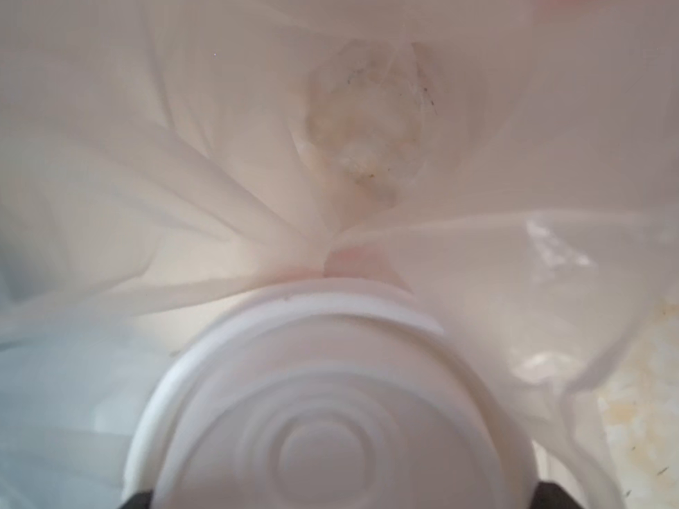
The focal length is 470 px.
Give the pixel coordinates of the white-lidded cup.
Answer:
(330, 460)

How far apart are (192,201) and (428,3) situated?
0.558 ft

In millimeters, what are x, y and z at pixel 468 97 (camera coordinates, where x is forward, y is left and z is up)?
(256, -70, 80)

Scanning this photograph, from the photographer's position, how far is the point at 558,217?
253 millimetres

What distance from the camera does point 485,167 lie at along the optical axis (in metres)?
0.258

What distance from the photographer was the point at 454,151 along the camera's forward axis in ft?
0.849

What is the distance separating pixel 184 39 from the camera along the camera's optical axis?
0.894ft

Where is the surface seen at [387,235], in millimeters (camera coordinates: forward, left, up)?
(269, -28, 10)

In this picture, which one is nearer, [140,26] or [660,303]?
[660,303]

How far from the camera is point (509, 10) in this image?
0.249 metres

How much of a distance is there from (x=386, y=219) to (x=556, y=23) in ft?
0.426

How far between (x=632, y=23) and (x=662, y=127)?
0.052m

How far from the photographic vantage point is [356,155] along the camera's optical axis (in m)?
0.266

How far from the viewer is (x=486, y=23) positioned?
251 mm

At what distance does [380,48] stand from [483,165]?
83 millimetres

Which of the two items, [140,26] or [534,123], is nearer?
[534,123]

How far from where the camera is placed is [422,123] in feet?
0.853
